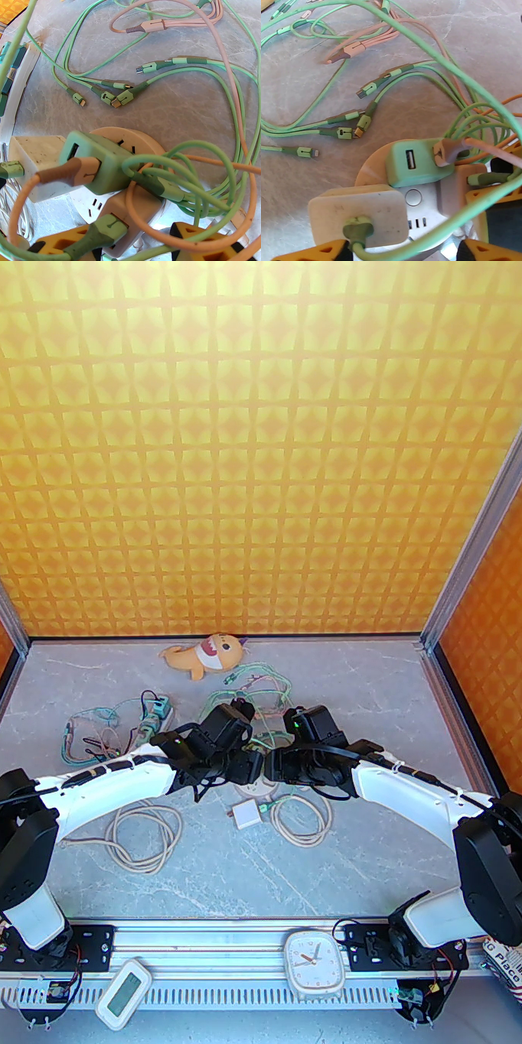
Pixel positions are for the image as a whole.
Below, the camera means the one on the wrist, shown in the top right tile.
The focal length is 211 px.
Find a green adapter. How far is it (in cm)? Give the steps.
Position in the image: (416, 162)
Opposite edges: (416, 139), (422, 184)
Size in the image = sqrt((422 - 416)^2 + (184 - 139)^2) = 45 px
True size ≈ 2.9 cm
Distance from the camera = focal length * true size / size in the image = 211 * 2.9 / 45 = 13.6 cm
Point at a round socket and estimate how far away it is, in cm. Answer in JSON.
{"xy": [416, 198], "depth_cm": 16.9}
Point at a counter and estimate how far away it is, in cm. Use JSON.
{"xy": [262, 178], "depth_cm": 17.5}
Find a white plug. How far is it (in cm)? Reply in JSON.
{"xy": [358, 213], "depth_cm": 10.5}
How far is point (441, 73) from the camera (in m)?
0.230
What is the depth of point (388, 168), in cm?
13.5
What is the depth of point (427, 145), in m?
0.131
